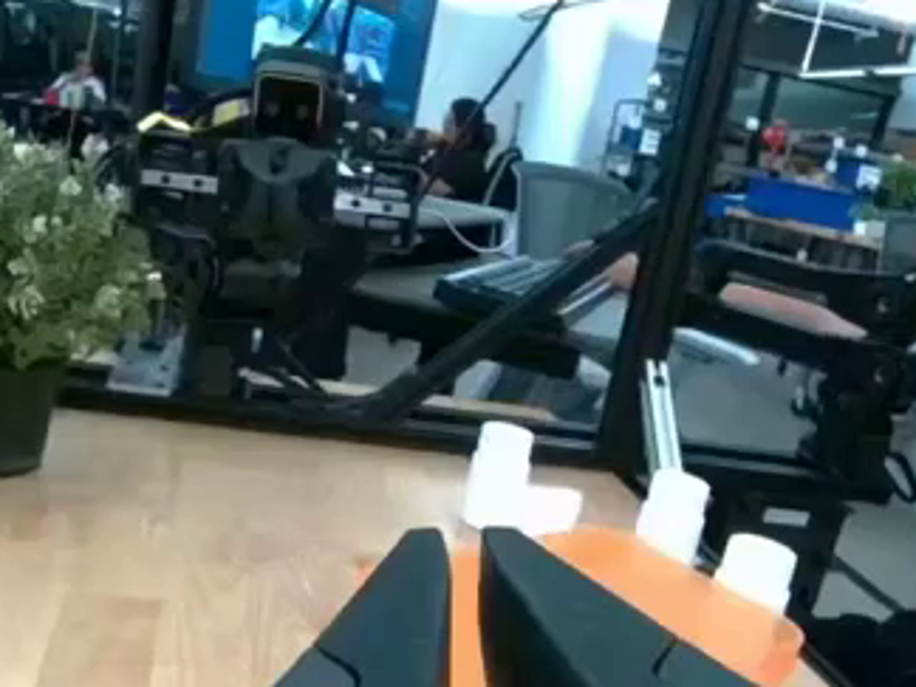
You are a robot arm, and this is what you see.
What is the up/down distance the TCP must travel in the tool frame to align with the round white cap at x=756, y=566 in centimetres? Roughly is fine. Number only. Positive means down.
+18
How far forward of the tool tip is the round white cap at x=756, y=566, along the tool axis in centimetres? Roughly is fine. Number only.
30
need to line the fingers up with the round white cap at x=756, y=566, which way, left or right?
right
